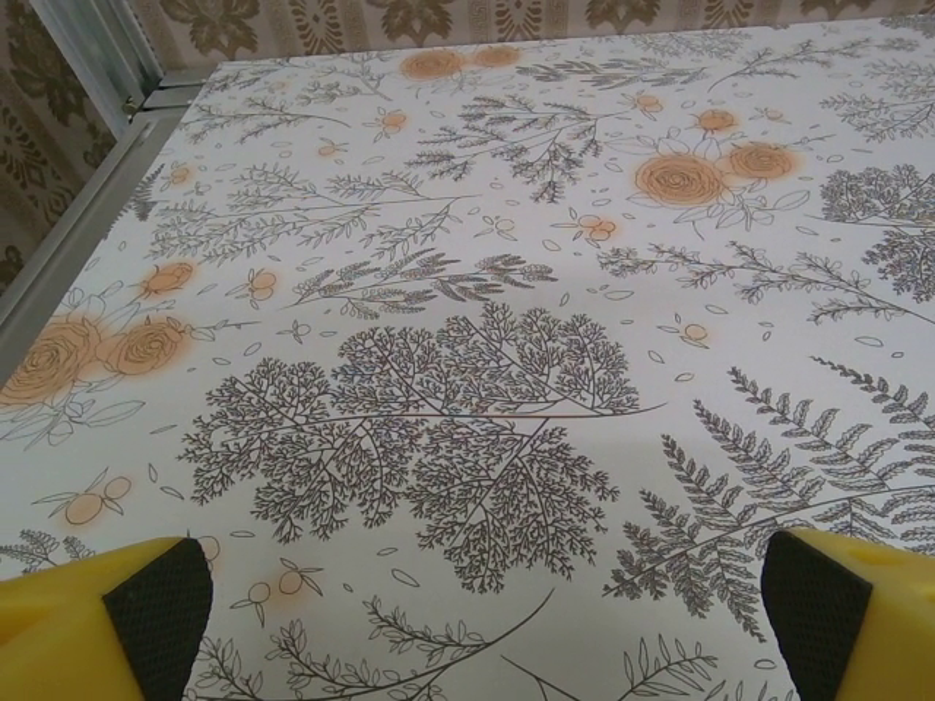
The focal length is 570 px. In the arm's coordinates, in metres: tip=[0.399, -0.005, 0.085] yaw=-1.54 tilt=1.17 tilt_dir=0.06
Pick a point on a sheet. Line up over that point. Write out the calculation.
Sheet: pixel (482, 343)
Where the gripper would land: (502, 661)
Gap right in the image ≈ -0.003 m
Gap up in the image ≈ 0.106 m
Image right, in the arm's axes = (cos(yaw), sin(yaw)) = (cos(-1.54), sin(-1.54)) = (0.031, -1.000)
Image up, in the arm's axes = (-sin(yaw), cos(yaw)) = (1.000, 0.031)
Move = gap right × image right + gap up × image up = -0.003 × (0.031, -1.000) + 0.106 × (1.000, 0.031) = (0.106, 0.006) m
New position = tip + move = (0.399, -0.005) + (0.106, 0.006) = (0.505, 0.001) m
Distance to move = √(0.106² + 0.006²) = 0.106 m
Already lined up (within 0.02 m)? 0.106 ≥ 0.02, so no
